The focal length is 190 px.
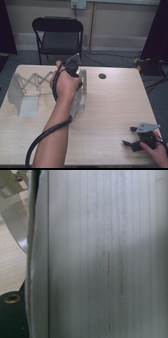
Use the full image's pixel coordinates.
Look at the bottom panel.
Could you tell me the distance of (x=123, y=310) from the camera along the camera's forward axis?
6.1cm

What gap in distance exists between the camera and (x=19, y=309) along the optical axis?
2.85 inches

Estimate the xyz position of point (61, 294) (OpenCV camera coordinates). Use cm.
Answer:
(-0.7, 1.3, 6.1)

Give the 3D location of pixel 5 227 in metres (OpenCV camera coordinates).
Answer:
(-0.120, -0.040, 0.288)

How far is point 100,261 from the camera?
0.060 meters

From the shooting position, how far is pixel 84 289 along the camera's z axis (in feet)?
0.199

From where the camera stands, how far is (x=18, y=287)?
11.15 inches

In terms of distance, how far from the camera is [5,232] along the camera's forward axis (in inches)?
11.33

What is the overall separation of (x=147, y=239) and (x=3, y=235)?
0.884 feet

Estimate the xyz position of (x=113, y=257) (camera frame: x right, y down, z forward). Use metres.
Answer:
(0.009, 0.001, 0.060)

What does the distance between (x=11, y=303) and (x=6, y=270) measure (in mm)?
225

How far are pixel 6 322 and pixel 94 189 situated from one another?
0.053 meters

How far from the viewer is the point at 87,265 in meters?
0.060

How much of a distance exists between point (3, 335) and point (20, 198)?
26.0 centimetres

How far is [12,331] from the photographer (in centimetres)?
6.1

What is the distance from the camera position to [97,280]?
61 mm

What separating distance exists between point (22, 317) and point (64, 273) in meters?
0.024

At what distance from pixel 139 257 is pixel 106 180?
0.085 ft
